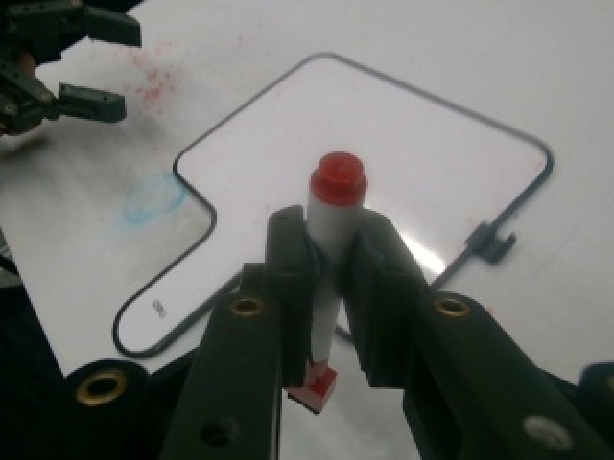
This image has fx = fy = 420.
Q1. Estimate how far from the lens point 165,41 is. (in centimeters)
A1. 42.2 cm

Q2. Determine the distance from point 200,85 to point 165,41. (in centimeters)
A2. 10.3 cm

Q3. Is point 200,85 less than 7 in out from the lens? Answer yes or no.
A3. no

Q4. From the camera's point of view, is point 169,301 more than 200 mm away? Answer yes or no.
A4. yes

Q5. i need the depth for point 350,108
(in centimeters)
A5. 29.7 cm

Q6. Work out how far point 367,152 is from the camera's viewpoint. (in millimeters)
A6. 268 mm

